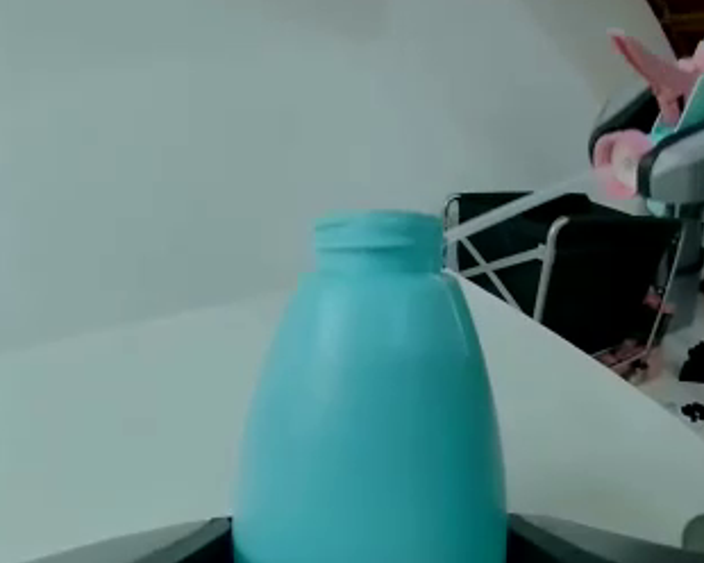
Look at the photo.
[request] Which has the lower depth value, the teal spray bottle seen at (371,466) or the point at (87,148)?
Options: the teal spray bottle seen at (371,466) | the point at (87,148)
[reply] the teal spray bottle seen at (371,466)
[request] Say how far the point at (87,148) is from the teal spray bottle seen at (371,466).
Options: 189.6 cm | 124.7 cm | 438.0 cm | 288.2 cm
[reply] 124.7 cm
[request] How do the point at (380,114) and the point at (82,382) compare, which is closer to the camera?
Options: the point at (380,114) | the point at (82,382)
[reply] the point at (82,382)
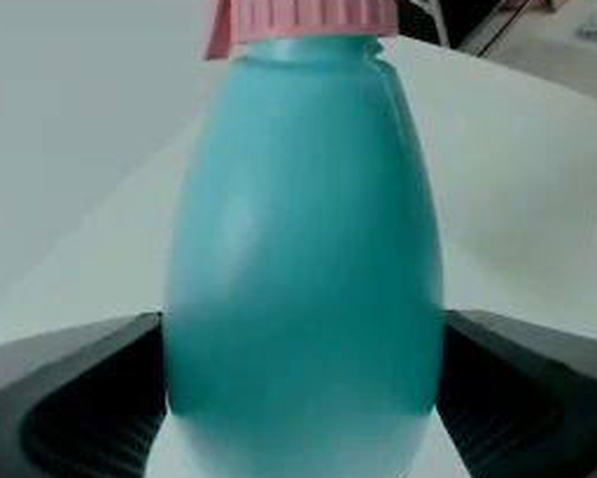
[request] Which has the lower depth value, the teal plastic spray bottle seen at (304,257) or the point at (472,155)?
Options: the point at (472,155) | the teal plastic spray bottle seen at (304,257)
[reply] the teal plastic spray bottle seen at (304,257)
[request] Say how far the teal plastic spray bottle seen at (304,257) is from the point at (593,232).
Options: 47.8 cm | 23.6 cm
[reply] 23.6 cm
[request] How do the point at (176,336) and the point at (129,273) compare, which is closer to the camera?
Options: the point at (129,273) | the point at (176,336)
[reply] the point at (176,336)
